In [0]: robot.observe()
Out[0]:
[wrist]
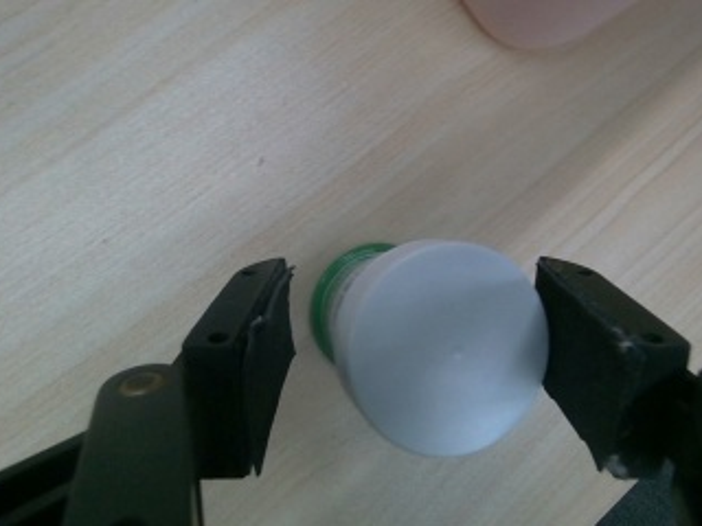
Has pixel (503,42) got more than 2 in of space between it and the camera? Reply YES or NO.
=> YES.
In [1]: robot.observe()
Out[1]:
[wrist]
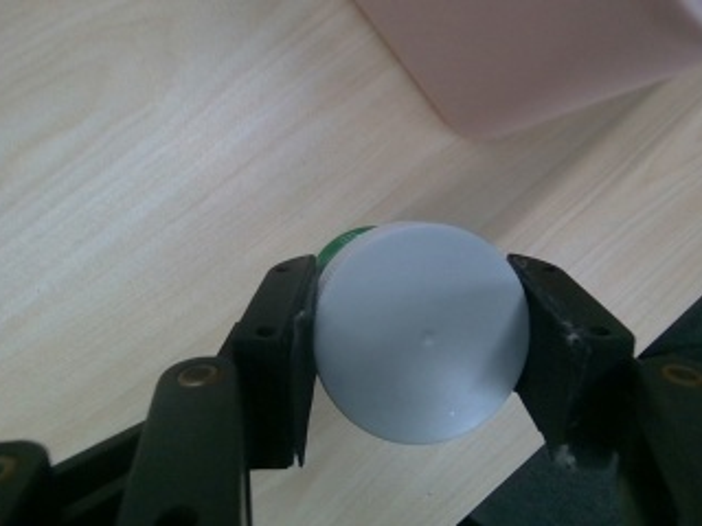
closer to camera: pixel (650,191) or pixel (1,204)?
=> pixel (1,204)
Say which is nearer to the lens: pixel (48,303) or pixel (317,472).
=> pixel (48,303)
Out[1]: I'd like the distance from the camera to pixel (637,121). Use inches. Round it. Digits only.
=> 9
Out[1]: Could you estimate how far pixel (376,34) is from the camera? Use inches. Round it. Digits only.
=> 8
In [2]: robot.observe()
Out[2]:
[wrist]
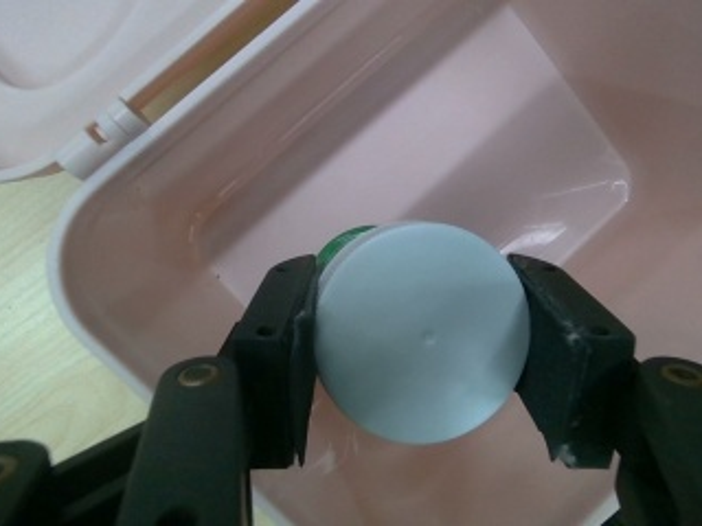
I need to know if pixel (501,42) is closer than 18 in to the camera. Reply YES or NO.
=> YES.
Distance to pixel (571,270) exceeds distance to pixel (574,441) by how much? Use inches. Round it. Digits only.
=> 7
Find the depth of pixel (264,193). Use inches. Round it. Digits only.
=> 9
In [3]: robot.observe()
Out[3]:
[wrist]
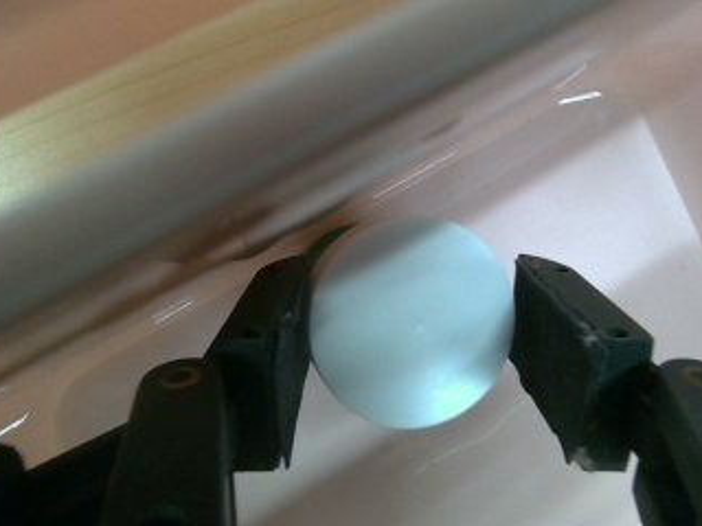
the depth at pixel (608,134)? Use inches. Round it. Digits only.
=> 6
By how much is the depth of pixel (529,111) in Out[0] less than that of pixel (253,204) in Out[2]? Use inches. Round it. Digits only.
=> 3
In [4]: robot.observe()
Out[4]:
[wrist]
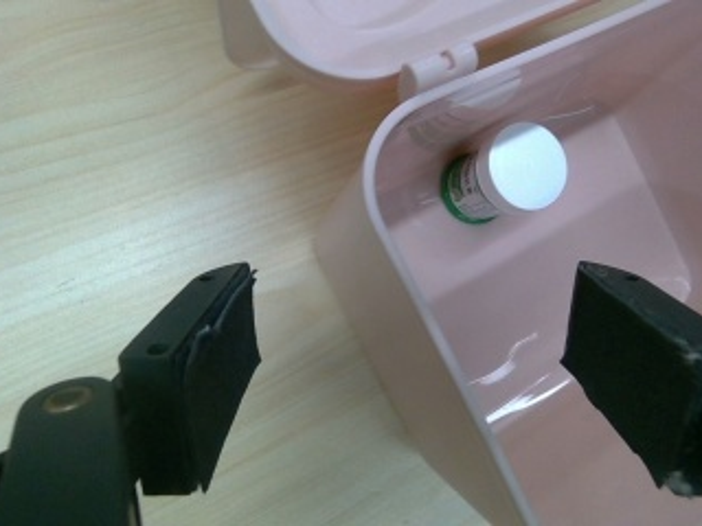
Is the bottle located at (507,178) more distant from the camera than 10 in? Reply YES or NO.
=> NO.
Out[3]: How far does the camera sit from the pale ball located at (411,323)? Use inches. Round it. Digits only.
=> 3
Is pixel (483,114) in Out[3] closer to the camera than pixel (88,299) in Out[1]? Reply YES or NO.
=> YES.
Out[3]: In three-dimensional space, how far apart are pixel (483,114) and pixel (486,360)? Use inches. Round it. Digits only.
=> 4
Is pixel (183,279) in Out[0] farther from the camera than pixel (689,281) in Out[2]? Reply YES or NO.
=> NO.
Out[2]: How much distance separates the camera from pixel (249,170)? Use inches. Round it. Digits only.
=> 9
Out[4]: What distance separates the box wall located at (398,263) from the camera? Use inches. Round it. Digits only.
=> 5
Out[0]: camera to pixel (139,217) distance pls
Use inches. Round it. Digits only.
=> 5
